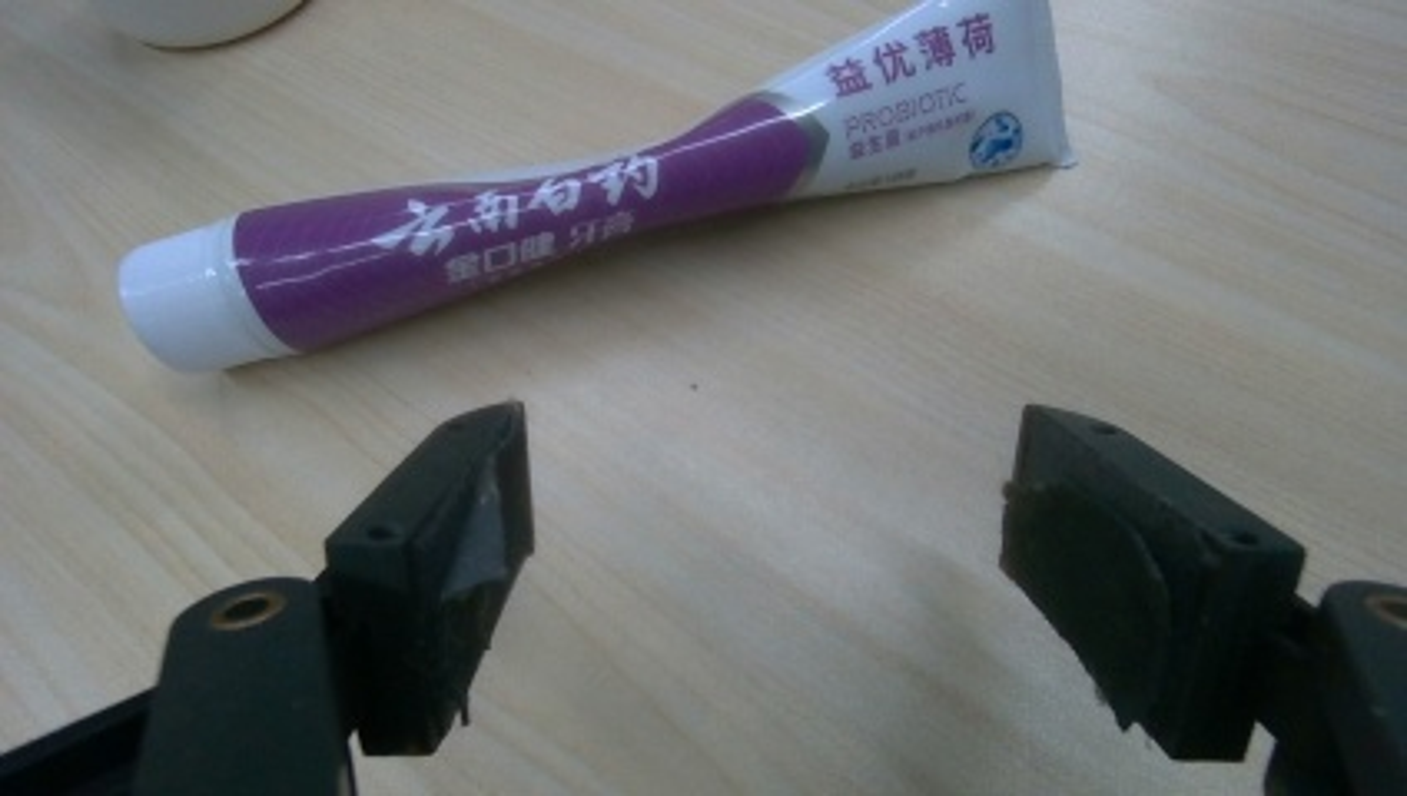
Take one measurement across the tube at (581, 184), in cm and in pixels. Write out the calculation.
True size ~ 19.6 cm
Opposite edges: (120, 298), (1058, 67)
Apparent size = sqrt((1058 - 120)**2 + (298 - 67)**2) = 966 px
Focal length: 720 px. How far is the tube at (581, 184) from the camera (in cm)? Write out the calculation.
Depth = focal length * true size / apparent size = 720 * 19.6 / 966 = 14.6 cm
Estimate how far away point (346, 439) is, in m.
0.149
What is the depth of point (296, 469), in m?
0.146
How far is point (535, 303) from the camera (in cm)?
16.1
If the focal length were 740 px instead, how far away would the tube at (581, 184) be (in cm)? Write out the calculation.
Depth = focal length * true size / apparent size = 740 * 19.6 / 966 = 15.0 cm
